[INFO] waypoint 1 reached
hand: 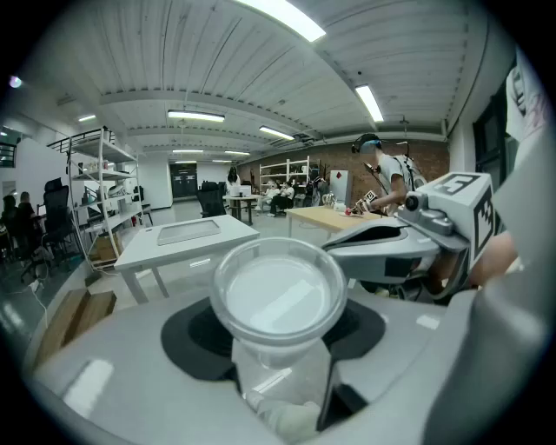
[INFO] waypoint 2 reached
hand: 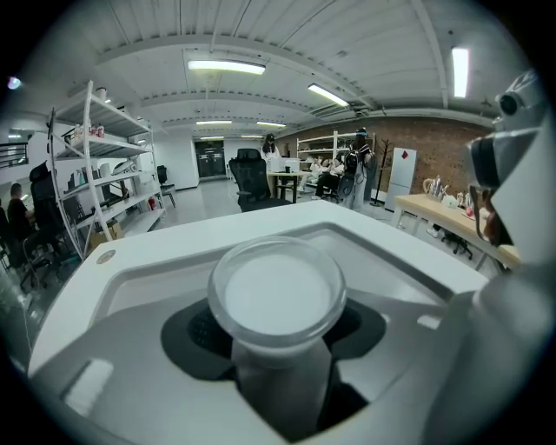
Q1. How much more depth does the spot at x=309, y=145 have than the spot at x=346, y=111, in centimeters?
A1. 144

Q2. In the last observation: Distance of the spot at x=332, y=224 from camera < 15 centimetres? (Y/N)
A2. N.

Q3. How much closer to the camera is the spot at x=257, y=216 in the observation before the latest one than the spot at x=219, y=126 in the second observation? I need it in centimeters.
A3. 62

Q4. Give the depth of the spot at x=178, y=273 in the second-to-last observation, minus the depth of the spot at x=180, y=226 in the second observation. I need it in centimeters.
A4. 92

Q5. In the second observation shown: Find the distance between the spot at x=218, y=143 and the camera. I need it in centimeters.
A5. 439

